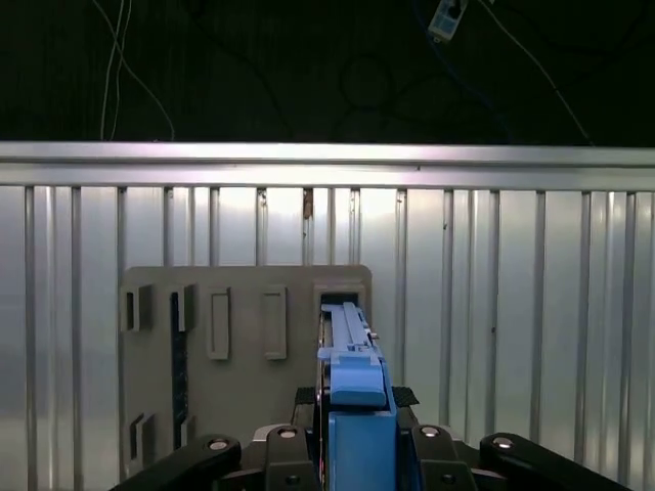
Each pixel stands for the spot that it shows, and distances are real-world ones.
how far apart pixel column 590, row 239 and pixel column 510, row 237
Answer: 6.9 centimeters
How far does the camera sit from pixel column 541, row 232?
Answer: 34.6 centimeters
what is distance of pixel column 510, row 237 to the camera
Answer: 34.5 centimeters
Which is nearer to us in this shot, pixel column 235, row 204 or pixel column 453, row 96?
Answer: Pixel column 235, row 204
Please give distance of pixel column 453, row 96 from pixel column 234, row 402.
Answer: 107.5 centimeters
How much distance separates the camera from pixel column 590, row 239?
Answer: 34.5 centimeters
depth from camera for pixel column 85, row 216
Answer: 34.4 centimeters
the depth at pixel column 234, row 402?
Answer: 33.9 centimeters
